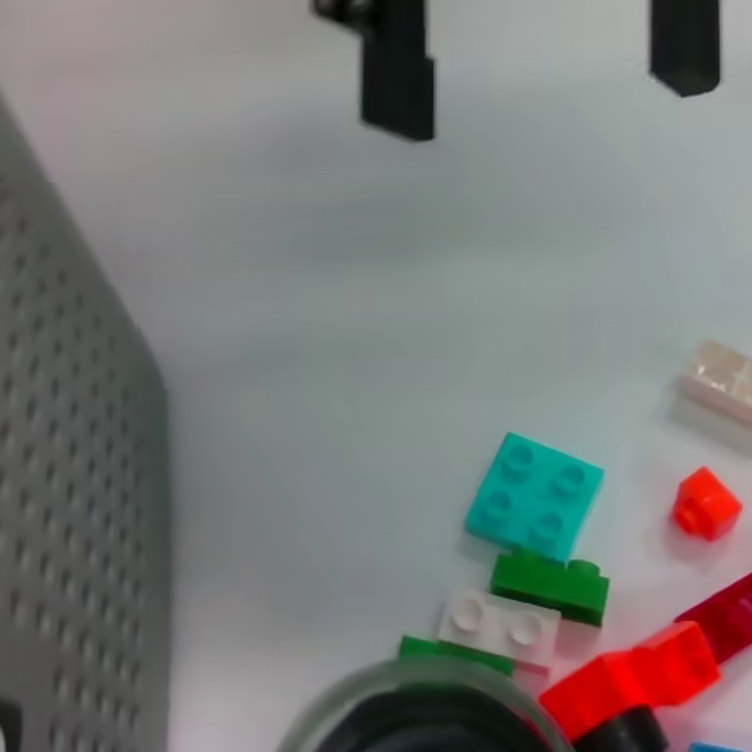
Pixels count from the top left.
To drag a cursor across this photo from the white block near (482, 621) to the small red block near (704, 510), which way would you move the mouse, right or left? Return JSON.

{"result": "right"}

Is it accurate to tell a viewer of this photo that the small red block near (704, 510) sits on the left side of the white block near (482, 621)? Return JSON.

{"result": "no"}

